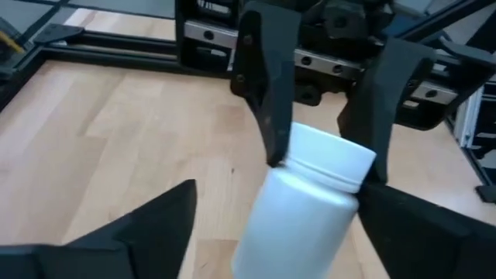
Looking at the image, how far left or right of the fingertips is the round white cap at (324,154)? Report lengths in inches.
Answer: right: 0.6
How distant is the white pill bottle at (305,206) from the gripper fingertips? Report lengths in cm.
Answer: 2.4
